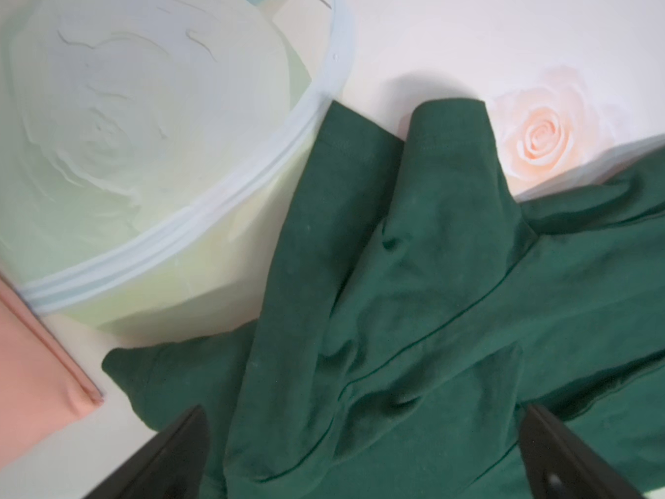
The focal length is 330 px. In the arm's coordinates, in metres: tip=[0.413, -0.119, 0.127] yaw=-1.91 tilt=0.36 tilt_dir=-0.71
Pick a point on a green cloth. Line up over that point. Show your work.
Green cloth: pixel (645, 301)
Where the gripper would land: (344, 299)
Error right in the picture: about 0.223 m
Error up in the picture: about -0.015 m
Picture right, in the arm's axes = (cos(yaw), sin(yaw)) = (cos(-1.91), sin(-1.91)) = (-0.333, -0.943)
Picture up, in the arm's axes = (-sin(yaw), cos(yaw)) = (0.943, -0.333)
Move = error right * picture right + error up * picture up = 0.223 * (-0.333, -0.943) + (-0.015) * (0.943, -0.333) = (-0.088, -0.205) m
New position = tip + move = (0.413, -0.119) + (-0.088, -0.205) = (0.325, -0.324) m
Length of the move = sqrt((-0.088)^2 + (-0.205)^2) = 0.223 m
Already lined up (within 0.02 m)? 0.223 >= 0.02, so no
